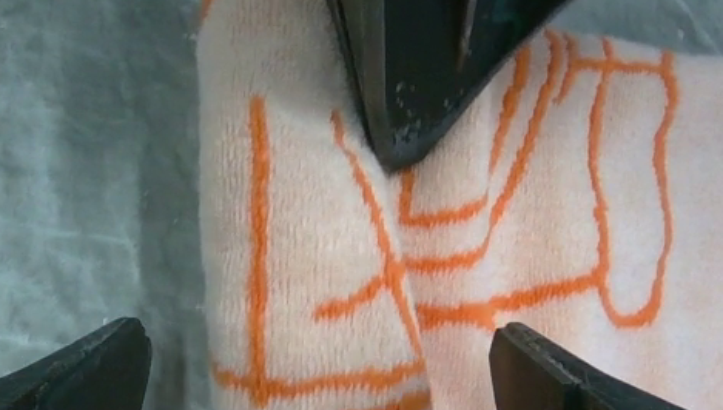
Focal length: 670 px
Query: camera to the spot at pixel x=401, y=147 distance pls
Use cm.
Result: approximately 17.0 cm
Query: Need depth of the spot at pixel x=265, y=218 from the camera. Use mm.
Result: approximately 156 mm
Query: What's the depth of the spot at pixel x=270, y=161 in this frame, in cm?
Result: approximately 15.8 cm
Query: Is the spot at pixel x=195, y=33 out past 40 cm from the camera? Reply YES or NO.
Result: NO
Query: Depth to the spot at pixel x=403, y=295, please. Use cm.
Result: approximately 16.6 cm
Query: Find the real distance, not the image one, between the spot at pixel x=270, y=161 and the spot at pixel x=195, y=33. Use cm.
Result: approximately 5.7 cm
